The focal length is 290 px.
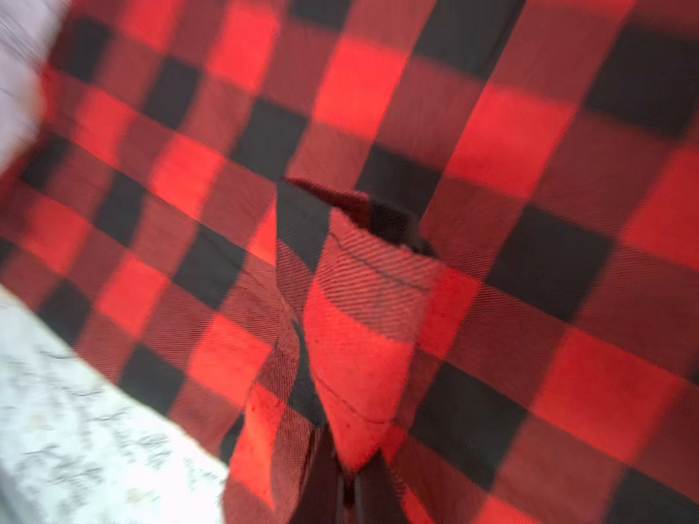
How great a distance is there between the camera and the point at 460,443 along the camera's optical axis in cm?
14.3

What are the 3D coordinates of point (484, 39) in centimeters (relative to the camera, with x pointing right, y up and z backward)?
(6.2, 9.6, -13.4)

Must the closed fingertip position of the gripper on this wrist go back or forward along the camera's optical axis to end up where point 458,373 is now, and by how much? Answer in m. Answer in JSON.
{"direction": "forward", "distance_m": 0.047}

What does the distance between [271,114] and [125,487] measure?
243 mm

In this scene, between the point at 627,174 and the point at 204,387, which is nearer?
the point at 627,174

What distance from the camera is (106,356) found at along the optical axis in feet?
0.647

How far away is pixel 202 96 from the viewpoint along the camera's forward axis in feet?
0.571

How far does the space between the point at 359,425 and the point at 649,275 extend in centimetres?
13.3

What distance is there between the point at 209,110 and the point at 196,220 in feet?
0.203

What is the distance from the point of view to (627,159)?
0.122 meters

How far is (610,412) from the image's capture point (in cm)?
12.6

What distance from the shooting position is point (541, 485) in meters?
0.133

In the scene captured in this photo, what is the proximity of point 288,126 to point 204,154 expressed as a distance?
0.181 ft

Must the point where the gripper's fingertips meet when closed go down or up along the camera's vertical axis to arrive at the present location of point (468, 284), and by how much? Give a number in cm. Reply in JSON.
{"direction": "up", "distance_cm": 3.9}

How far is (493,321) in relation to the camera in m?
0.137

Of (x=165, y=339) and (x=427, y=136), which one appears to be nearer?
(x=427, y=136)

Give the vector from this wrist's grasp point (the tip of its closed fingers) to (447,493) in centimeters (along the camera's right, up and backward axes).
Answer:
(4.8, -5.6, -4.8)

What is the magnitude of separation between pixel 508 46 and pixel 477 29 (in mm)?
16

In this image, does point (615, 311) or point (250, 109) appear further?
point (250, 109)

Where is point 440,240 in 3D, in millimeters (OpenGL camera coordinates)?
(44, 10, -142)

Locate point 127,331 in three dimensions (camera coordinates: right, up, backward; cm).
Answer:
(-14.4, -4.2, -19.1)

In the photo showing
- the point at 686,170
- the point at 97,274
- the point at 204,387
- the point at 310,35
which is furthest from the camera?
the point at 97,274

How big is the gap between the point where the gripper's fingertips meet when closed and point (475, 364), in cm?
7.5

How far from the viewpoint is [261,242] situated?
0.165m

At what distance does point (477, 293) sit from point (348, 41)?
136 millimetres

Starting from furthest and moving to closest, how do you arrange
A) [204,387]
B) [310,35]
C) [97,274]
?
[97,274]
[204,387]
[310,35]

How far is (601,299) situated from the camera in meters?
0.126
